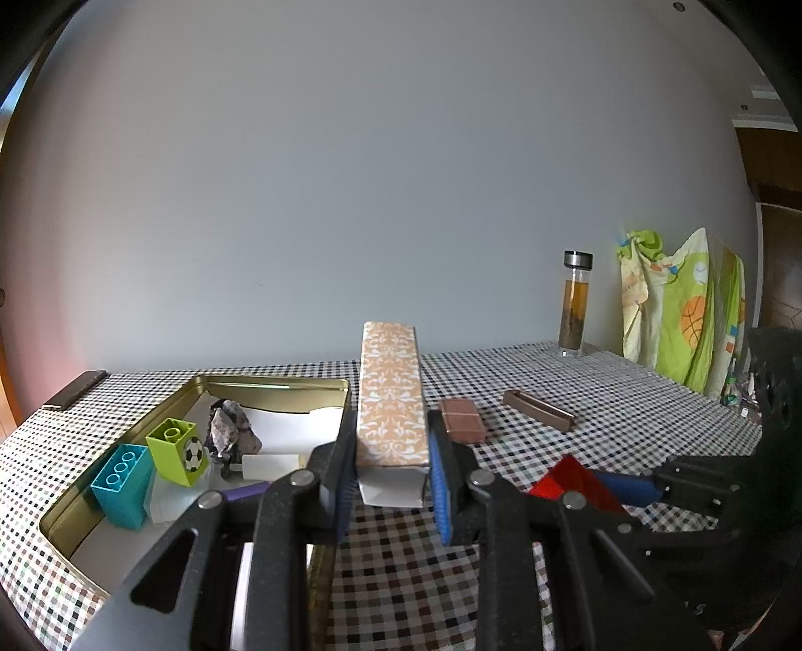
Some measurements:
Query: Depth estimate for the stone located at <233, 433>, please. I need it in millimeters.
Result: Around 210mm.
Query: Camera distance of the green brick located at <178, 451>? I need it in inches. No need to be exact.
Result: 6in.
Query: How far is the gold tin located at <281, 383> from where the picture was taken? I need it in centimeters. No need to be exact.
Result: Roughly 33cm from the viewpoint.
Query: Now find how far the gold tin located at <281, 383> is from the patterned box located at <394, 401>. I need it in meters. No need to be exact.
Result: Roughly 0.25m.
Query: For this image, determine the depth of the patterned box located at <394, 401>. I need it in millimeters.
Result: 113mm.
